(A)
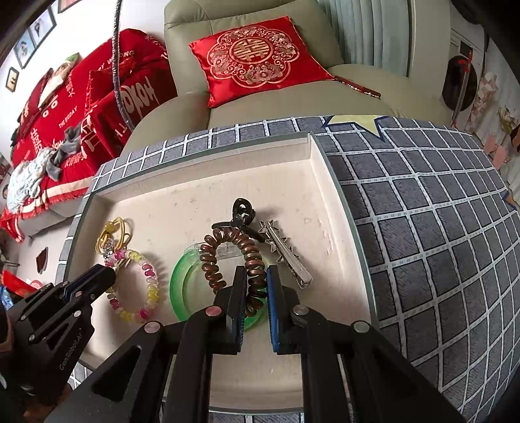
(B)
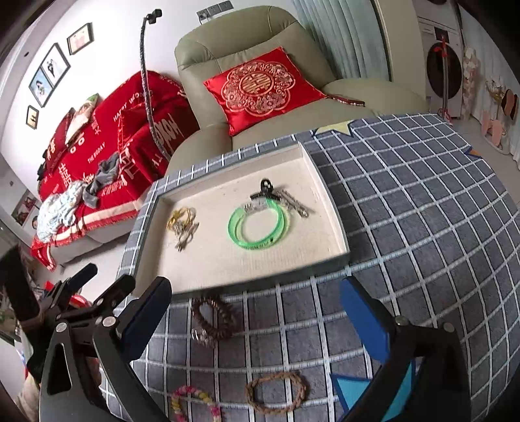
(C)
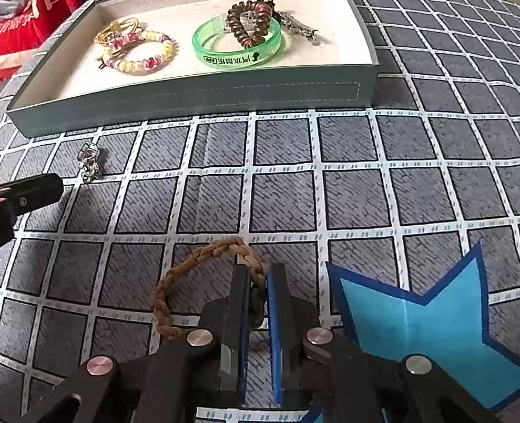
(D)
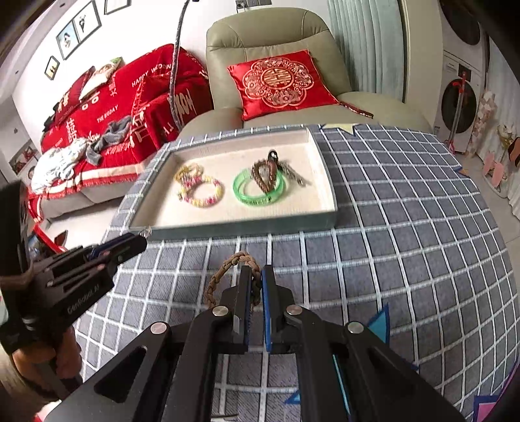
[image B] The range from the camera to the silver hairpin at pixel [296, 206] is 0.259 m.
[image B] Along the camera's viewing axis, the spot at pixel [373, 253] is 0.190 m out.
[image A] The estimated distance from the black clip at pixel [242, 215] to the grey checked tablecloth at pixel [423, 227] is 0.166 m.
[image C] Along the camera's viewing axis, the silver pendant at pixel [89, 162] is 0.201 m out.
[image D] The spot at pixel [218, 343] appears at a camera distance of 0.062 m.
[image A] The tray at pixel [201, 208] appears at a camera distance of 0.190 m.
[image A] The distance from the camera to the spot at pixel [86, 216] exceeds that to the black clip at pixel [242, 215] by 0.042 m.
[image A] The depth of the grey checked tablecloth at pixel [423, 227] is 0.136 m.
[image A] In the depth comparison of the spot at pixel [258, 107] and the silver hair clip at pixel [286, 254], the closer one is the silver hair clip at pixel [286, 254].
